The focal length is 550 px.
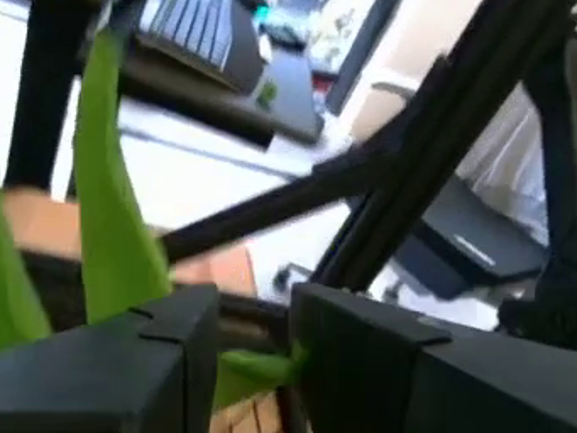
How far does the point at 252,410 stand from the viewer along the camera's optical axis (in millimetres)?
461

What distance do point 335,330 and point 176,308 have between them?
2.4cm

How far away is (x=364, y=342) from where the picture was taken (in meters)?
0.077

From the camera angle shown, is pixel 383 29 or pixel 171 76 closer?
pixel 171 76

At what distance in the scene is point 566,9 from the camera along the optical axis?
13.66 inches

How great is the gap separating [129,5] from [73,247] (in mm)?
465

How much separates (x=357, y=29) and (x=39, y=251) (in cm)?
276.7

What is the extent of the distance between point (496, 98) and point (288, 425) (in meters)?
0.293

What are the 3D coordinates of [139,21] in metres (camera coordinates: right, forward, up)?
(-0.222, 0.787, 0.290)

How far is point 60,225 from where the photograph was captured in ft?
1.770

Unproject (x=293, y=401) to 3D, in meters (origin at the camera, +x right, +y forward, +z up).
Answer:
(0.002, 0.469, -0.157)

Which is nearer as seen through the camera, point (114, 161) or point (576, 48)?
point (114, 161)

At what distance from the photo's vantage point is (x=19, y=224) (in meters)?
0.513

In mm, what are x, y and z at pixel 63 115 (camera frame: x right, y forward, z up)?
(-334, 773, 150)

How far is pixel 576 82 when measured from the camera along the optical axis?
0.557 metres

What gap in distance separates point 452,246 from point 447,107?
0.992 m

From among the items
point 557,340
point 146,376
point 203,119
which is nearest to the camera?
point 146,376

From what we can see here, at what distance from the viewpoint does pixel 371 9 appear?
2920 mm

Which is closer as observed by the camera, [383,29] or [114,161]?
[114,161]

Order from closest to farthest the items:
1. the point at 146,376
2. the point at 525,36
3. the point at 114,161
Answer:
the point at 146,376 < the point at 114,161 < the point at 525,36

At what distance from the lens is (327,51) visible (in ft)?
9.891

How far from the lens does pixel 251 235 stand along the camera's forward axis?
407 mm

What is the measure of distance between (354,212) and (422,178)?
0.055m
